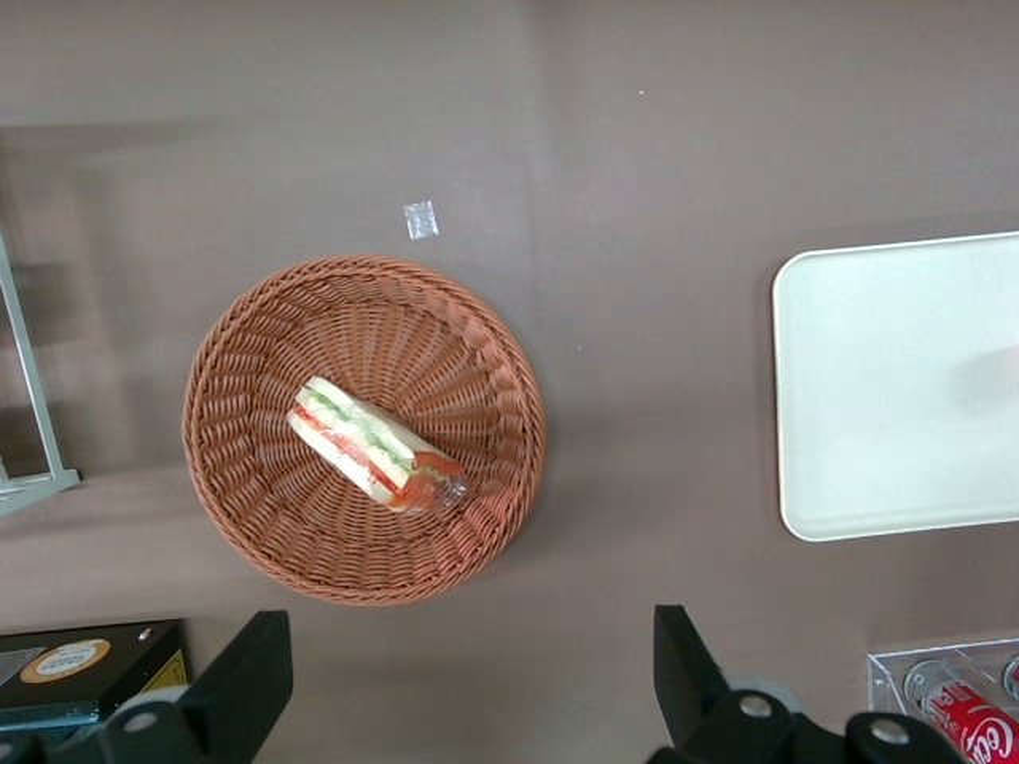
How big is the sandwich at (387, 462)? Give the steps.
Physical size ≈ 16.1 cm
Opposite edges: (294, 400), (452, 505)
Apparent size = √((452 − 294)² + (505 − 400)²) = 190 px
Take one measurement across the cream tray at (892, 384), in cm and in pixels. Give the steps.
Physical size ≈ 26.7 cm
Opposite edges: (893, 243), (904, 533)
Apparent size = √((904 − 893)² + (533 − 243)²) = 290 px
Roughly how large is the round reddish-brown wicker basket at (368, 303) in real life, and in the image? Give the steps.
Physical size ≈ 29.8 cm
Opposite edges: (182, 430), (545, 430)
Apparent size = 545 − 182 = 363 px
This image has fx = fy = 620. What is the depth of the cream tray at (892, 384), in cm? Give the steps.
Distance = focal length × physical size ÷ apparent size = 620 × 26.7 ÷ 290 = 57.1 cm
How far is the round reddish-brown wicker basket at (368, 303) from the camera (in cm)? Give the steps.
Distance = focal length × physical size ÷ apparent size = 620 × 29.8 ÷ 363 = 50.9 cm
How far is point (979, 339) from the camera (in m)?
0.550
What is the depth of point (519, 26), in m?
0.514
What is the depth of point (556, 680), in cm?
59.7
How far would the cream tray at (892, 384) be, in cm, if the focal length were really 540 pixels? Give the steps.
Distance = focal length × physical size ÷ apparent size = 540 × 26.7 ÷ 290 = 49.7 cm
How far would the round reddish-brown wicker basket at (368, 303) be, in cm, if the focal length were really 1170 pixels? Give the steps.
Distance = focal length × physical size ÷ apparent size = 1170 × 29.8 ÷ 363 = 96.0 cm
